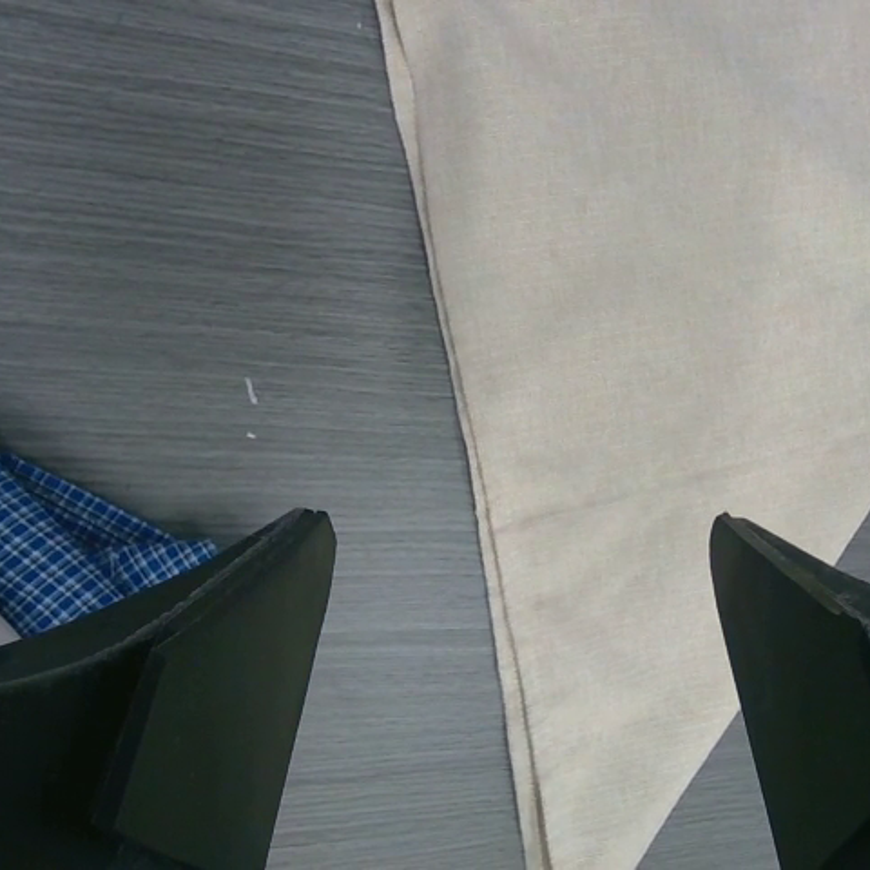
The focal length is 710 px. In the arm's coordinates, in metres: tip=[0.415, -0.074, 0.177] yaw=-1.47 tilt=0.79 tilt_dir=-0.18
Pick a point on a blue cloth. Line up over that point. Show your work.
Blue cloth: at (53, 553)
Going straight down, the gripper lands at: (422, 435)
Gap right in the picture ≈ -0.129 m
Gap up in the picture ≈ -0.031 m
Picture right, in the arm's axes = (cos(yaw), sin(yaw)) = (cos(-1.47), sin(-1.47)) = (0.101, -0.995)
Picture up, in the arm's axes = (-sin(yaw), cos(yaw)) = (0.995, 0.101)
Move = gap right × picture right + gap up × picture up = -0.129 × (0.101, -0.995) + (-0.031) × (0.995, 0.101) = (-0.044, 0.125) m
New position = tip + move = (0.415, -0.074) + (-0.044, 0.125) = (0.371, 0.051) m
Distance to move = √((-0.044)² + 0.125²) = 0.133 m
Already lined up (within 0.02 m)? 0.133 ≥ 0.02, so no
